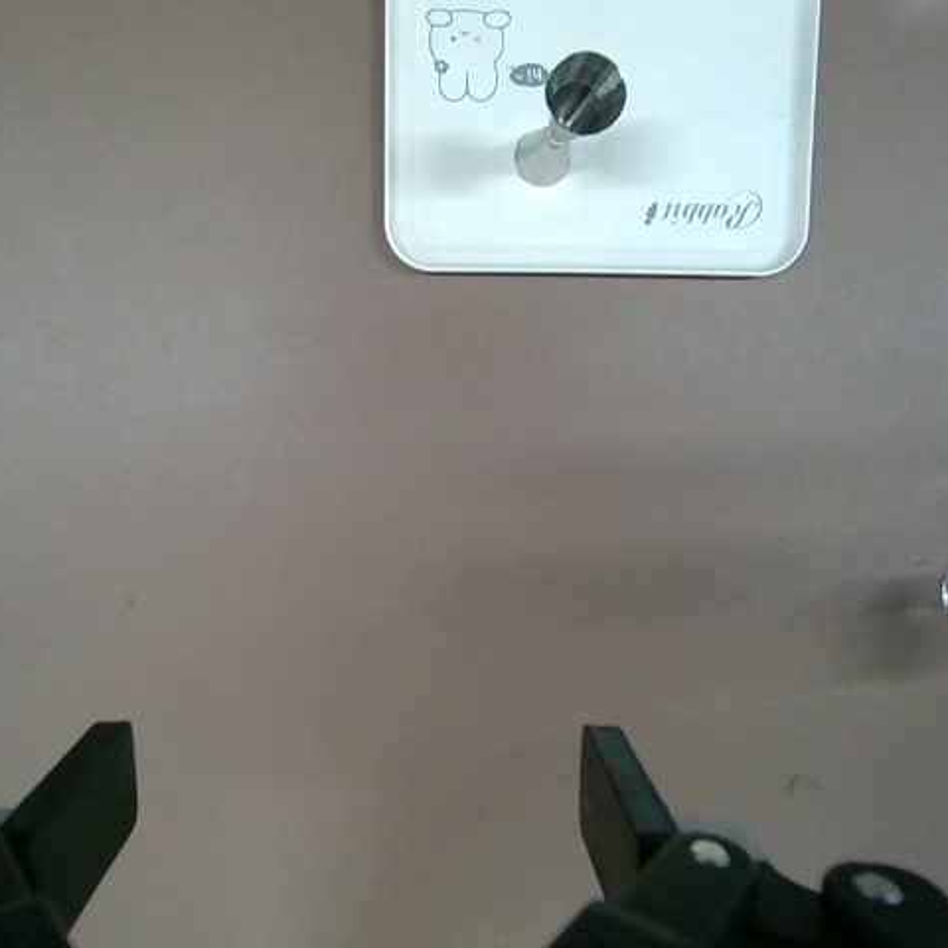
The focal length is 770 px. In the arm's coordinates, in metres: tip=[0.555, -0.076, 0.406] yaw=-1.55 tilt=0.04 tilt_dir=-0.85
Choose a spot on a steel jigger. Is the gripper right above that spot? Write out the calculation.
Steel jigger: pixel (585, 89)
Going straight down, the gripper lands at: (376, 531)
Error right in the picture ≈ 0.126 m
Error up in the picture ≈ 0.265 m
Picture right, in the arm's axes = (cos(yaw), sin(yaw)) = (cos(-1.55), sin(-1.55)) = (0.021, -1.000)
Picture up, in the arm's axes = (-sin(yaw), cos(yaw)) = (1.000, 0.021)
Move = error right × picture right + error up × picture up = 0.126 × (0.021, -1.000) + 0.265 × (1.000, 0.021) = (0.268, -0.120) m
Goal = tip + move = (0.555, -0.076) + (0.268, -0.120) = (0.823, -0.196) m
Distance to move = √(0.268² + (-0.120)²) = 0.294 m
Lined up (within 0.02 m)? 0.294 ≥ 0.02, so no
